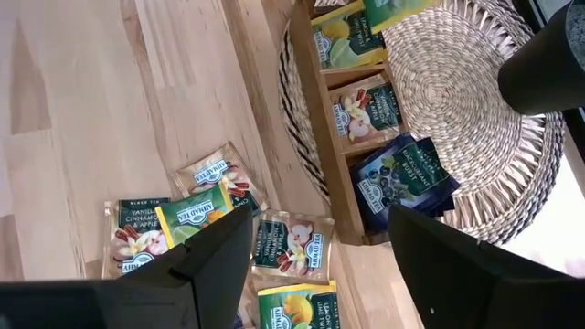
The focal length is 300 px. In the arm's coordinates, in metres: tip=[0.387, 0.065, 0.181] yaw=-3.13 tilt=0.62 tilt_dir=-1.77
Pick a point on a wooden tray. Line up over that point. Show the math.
Wooden tray: pixel (322, 110)
Going straight down, the gripper lands at: (281, 229)
Gap right in the image ≈ 0.033 m
Gap up in the image ≈ 0.111 m
Image right, in the arm's axes = (cos(yaw), sin(yaw)) = (cos(-3.13), sin(-3.13)) = (-1.000, -0.012)
Image up, in the arm's axes = (-sin(yaw), cos(yaw)) = (0.012, -1.000)
Move = gap right · image right + gap up · image up = 0.033 · (-1.000, -0.012) + 0.111 · (0.012, -1.000) = (-0.032, -0.111) m
Goal = tip + move = (0.387, 0.065) + (-0.032, -0.111) = (0.355, -0.046) m
Distance to move = √((-0.032)² + (-0.111)²) = 0.116 m
Lined up before moving (within 0.02 m)? 0.116 ≥ 0.02, so no
